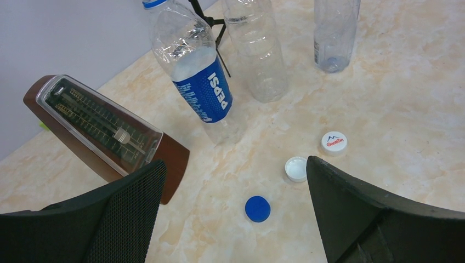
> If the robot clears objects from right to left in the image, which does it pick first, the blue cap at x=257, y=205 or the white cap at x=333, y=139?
the white cap
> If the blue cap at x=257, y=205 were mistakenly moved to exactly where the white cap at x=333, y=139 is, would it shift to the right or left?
right
